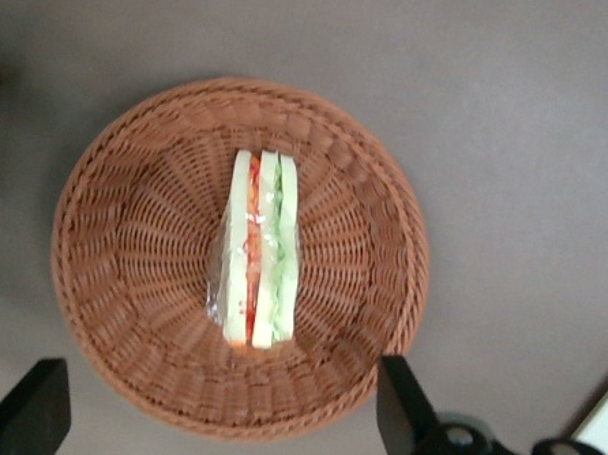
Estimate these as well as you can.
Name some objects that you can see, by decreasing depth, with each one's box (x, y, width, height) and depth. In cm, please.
1. brown wicker basket: [52, 79, 376, 361]; 44.6 cm
2. wrapped sandwich: [209, 150, 91, 199]; 35.4 cm

